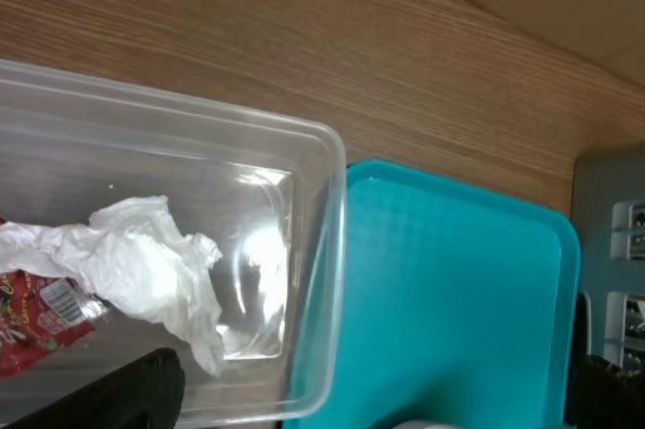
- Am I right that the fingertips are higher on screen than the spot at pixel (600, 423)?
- Yes.
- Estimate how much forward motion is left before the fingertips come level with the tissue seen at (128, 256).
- Approximately 15.2 cm.
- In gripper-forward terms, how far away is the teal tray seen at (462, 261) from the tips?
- Approximately 29.0 cm.
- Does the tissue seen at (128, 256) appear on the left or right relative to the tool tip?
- Left.
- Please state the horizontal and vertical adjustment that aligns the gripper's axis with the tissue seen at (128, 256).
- 15.9 cm to the left and 5.8 cm down.
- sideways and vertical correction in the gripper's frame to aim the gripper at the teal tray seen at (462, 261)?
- 8.5 cm to the right and 14.4 cm down.
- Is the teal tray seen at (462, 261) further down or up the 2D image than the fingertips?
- Up.
